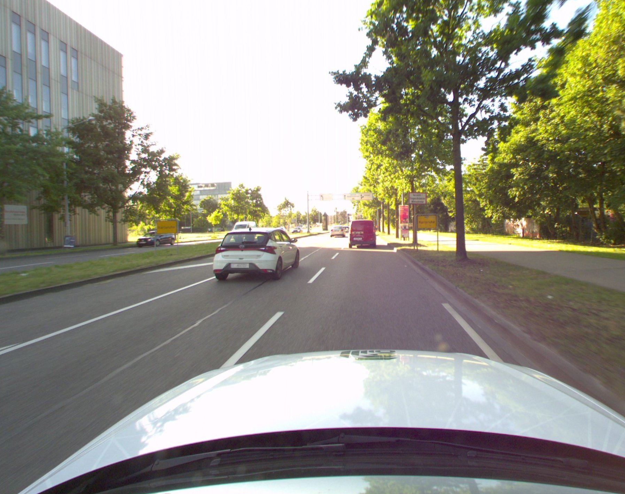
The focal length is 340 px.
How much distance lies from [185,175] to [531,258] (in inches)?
1632

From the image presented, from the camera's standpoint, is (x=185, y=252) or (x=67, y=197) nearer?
(x=185, y=252)

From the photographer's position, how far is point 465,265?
988 centimetres

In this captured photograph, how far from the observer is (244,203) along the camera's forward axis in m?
68.7

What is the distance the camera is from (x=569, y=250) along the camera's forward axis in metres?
11.6

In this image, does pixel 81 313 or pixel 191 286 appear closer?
pixel 81 313

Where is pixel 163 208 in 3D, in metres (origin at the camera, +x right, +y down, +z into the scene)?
(-17.49, -4.71, 43.95)

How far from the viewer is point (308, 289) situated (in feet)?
26.4

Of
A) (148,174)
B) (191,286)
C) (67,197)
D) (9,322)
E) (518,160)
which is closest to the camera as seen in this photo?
(9,322)

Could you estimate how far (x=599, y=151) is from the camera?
14.2 meters

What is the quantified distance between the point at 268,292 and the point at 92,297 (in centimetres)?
367

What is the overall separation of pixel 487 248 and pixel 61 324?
48.9ft

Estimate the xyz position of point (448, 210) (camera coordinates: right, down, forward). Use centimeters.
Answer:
(2040, -538, 4773)

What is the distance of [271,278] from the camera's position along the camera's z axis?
896 centimetres

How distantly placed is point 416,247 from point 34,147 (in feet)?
80.2

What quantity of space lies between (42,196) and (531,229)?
4431cm

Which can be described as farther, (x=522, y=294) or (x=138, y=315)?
(x=138, y=315)

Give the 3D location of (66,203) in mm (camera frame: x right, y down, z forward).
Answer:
(-18730, -3509, 29406)

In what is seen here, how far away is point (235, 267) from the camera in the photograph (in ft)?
28.3

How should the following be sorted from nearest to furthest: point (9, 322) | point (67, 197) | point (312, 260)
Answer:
1. point (9, 322)
2. point (312, 260)
3. point (67, 197)

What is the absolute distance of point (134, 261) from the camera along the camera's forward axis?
14.7 metres

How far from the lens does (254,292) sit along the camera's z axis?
811 cm

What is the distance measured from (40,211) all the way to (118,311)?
3572 centimetres
